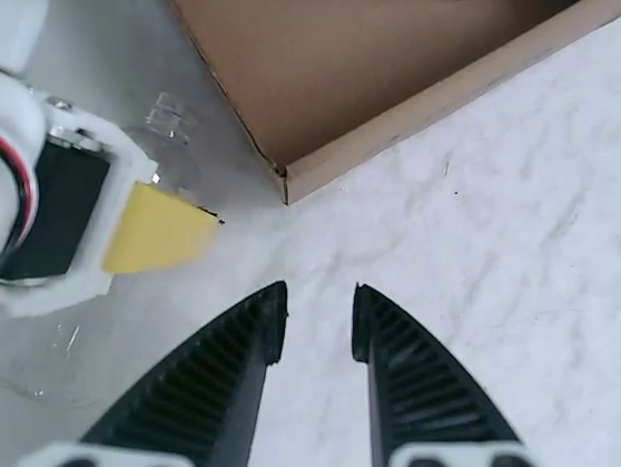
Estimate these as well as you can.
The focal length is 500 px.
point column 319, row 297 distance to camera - 8.8 inches
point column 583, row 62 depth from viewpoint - 9.7 inches
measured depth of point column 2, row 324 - 8.4 inches
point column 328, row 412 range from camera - 8.5 inches
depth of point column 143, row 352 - 8.4 inches
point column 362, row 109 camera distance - 9.2 inches
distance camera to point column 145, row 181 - 5.3 inches
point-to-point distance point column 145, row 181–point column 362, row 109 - 5.0 inches
